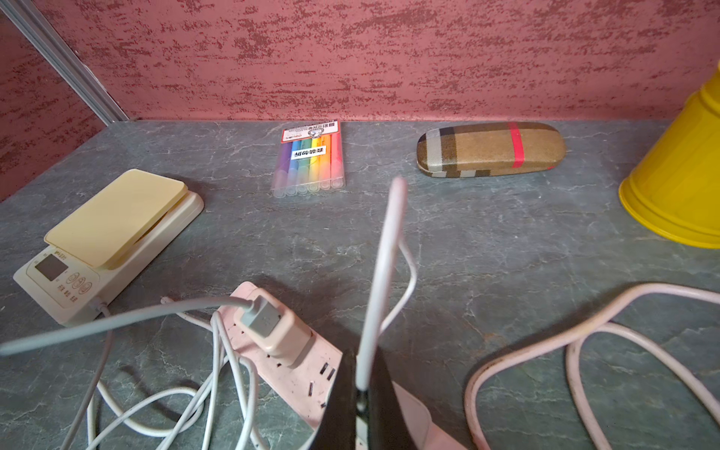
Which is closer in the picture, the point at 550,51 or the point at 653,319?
the point at 653,319

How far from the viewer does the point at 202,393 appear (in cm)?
20.0

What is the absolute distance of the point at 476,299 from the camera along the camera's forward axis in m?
0.220

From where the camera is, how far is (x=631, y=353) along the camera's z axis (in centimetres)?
18.1

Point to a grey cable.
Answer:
(116, 321)

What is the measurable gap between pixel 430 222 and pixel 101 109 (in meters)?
0.751

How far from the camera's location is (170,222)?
1.007 ft

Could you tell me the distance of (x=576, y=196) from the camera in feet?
0.884

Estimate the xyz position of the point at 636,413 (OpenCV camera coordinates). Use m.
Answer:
(0.181, 0.116, 0.162)

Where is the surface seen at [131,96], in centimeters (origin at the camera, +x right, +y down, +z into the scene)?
(-49.6, -25.6, 55.9)

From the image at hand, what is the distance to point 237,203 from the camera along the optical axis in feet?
1.123

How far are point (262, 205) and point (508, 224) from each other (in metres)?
0.291

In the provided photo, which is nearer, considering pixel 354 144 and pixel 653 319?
pixel 653 319

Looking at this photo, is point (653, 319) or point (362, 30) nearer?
point (653, 319)

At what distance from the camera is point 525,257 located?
0.237 metres

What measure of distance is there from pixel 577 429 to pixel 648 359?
0.075m

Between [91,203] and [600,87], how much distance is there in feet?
2.243

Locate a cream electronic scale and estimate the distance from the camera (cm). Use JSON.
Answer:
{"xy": [109, 241], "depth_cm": 28.1}

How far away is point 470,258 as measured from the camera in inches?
9.63
